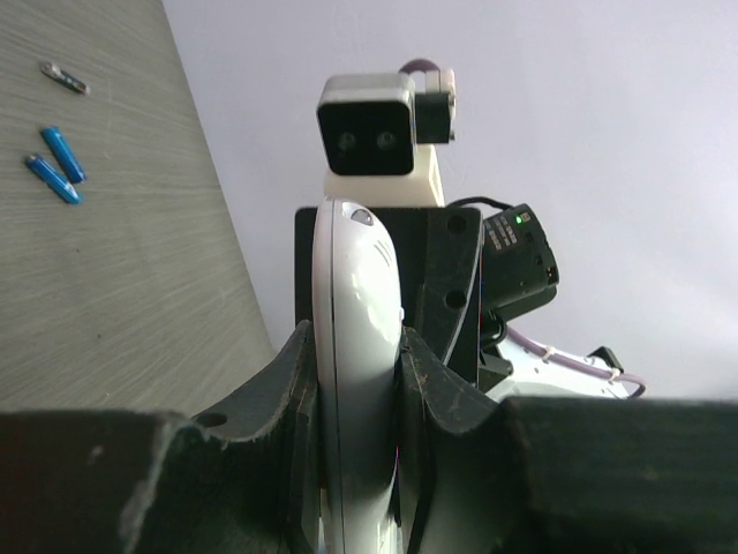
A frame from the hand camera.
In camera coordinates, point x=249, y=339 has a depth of 0.63 m.
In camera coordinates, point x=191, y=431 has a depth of 0.04 m.
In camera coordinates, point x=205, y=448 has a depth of 0.04 m.
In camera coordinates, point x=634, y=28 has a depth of 0.67 m.
